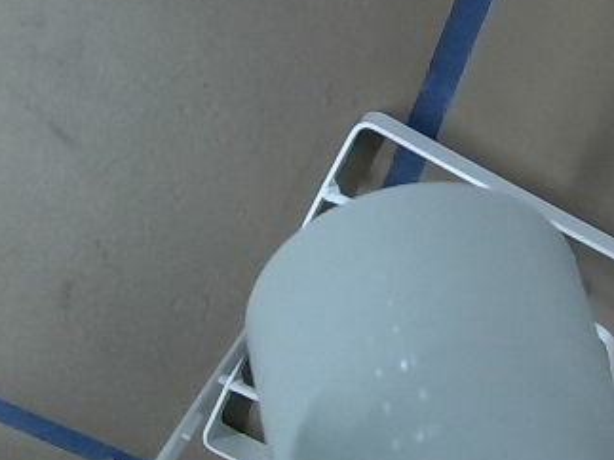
<question>Please tell me the depth of the spot at [316, 57] as seen from the camera.
1) 26.7cm 2) 42.4cm</question>
<answer>1) 26.7cm</answer>
<question>Please tell me the depth of the spot at [400, 52] as seen from the camera.
1) 17.8cm 2) 37.9cm 3) 12.2cm 4) 25.9cm</question>
<answer>4) 25.9cm</answer>
<question>Please tell me the depth of the spot at [381, 434] as seen from the camera.
1) 6.9cm 2) 14.5cm</question>
<answer>2) 14.5cm</answer>
<question>Please tell me the depth of the spot at [192, 200] as seen from the camera.
1) 43.5cm 2) 29.6cm</question>
<answer>2) 29.6cm</answer>
<question>Please tell me the depth of the spot at [115, 198] as seen from the camera.
1) 10.9cm 2) 18.2cm 3) 30.3cm 4) 50.5cm</question>
<answer>3) 30.3cm</answer>
<question>Please tell me the depth of the spot at [249, 99] as seen from the camera.
1) 27.7cm 2) 54.6cm 3) 14.1cm</question>
<answer>1) 27.7cm</answer>
